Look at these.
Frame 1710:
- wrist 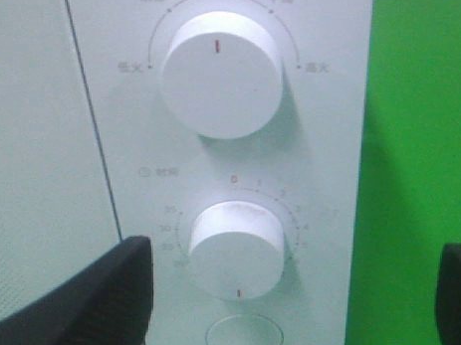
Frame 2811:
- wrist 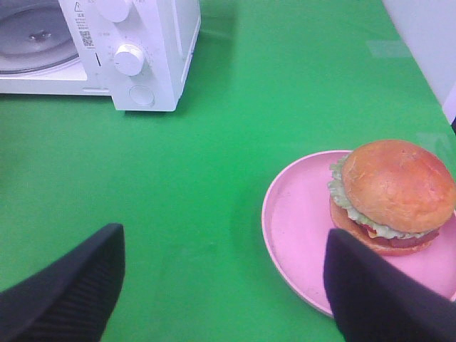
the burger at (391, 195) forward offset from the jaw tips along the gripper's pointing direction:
194 mm
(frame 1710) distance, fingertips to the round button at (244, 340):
134 mm
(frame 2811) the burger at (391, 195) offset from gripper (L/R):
155 mm right
